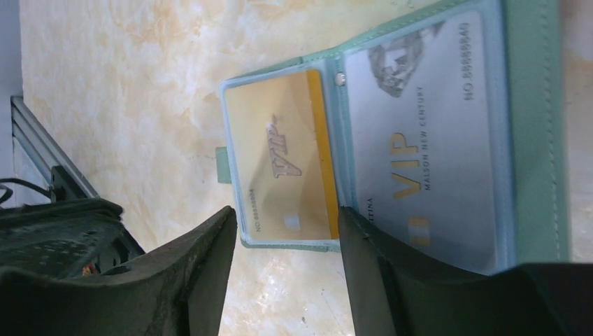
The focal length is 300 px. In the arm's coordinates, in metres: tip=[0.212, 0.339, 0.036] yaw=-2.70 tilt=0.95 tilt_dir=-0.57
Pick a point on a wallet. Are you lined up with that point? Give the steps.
Wallet: pixel (400, 125)
Where the gripper would land, going straight down: (301, 207)
Error right in the image ~ 0.051 m
Error up in the image ~ 0.041 m
Image right, in the arm's axes = (cos(yaw), sin(yaw)) = (cos(-2.70), sin(-2.70)) = (-0.904, -0.427)
Image up, in the arm's axes = (-sin(yaw), cos(yaw)) = (0.427, -0.904)
Move = error right * image right + error up * image up = 0.051 * (-0.904, -0.427) + 0.041 * (0.427, -0.904) = (-0.029, -0.059) m
Goal = tip + move = (0.212, 0.339) + (-0.029, -0.059) = (0.183, 0.280) m
Distance to move = sqrt((-0.029)**2 + (-0.059)**2) = 0.066 m
Lined up (within 0.02 m)? 0.066 >= 0.02, so no
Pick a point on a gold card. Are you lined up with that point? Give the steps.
Gold card: pixel (275, 106)
Where the gripper would land, going straight down: (301, 207)
Error right in the image ~ -0.014 m
Error up in the image ~ 0.052 m
Image right, in the arm's axes = (cos(yaw), sin(yaw)) = (cos(-2.70), sin(-2.70)) = (-0.904, -0.427)
Image up, in the arm's axes = (-sin(yaw), cos(yaw)) = (0.427, -0.904)
Move = error right * image right + error up * image up = -0.014 * (-0.904, -0.427) + 0.052 * (0.427, -0.904) = (0.035, -0.041) m
Goal = tip + move = (0.212, 0.339) + (0.035, -0.041) = (0.247, 0.298) m
Distance to move = sqrt(0.035**2 + (-0.041)**2) = 0.054 m
Lined up (within 0.02 m)? 0.054 >= 0.02, so no
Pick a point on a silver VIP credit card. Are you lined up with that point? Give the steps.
Silver VIP credit card: pixel (417, 76)
Where the gripper would land, going straight down: (301, 207)
Error right in the image ~ 0.057 m
Error up in the image ~ 0.059 m
Image right, in the arm's axes = (cos(yaw), sin(yaw)) = (cos(-2.70), sin(-2.70)) = (-0.904, -0.427)
Image up, in the arm's axes = (-sin(yaw), cos(yaw)) = (0.427, -0.904)
Move = error right * image right + error up * image up = 0.057 * (-0.904, -0.427) + 0.059 * (0.427, -0.904) = (-0.026, -0.078) m
Goal = tip + move = (0.212, 0.339) + (-0.026, -0.078) = (0.186, 0.261) m
Distance to move = sqrt((-0.026)**2 + (-0.078)**2) = 0.082 m
Lined up (within 0.02 m)? 0.082 >= 0.02, so no
